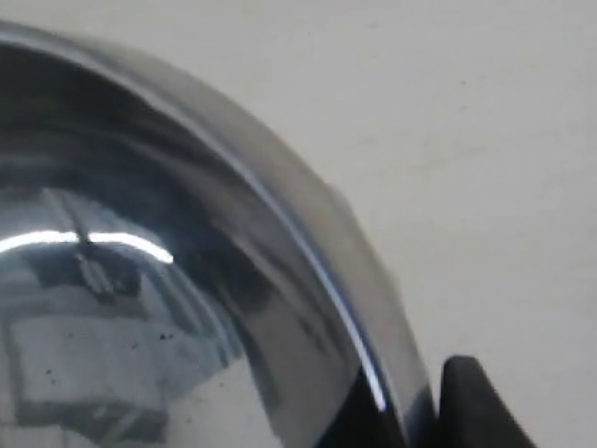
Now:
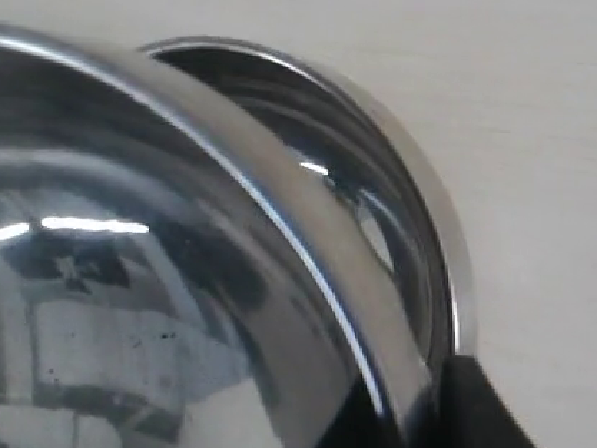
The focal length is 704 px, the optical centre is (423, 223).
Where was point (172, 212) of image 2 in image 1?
moved
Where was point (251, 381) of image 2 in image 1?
moved
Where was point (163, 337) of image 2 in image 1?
moved
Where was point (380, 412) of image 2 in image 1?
on the gripper
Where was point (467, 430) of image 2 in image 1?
on the gripper
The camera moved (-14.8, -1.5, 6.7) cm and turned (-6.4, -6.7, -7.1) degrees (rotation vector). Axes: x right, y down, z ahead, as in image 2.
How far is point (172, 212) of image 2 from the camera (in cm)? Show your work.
Same point in image 1: it moved, so can't triangulate
Estimated depth ≈ 13.4 cm
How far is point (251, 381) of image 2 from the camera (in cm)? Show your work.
Same point in image 1: it moved, so can't triangulate
Estimated depth ≈ 13.5 cm
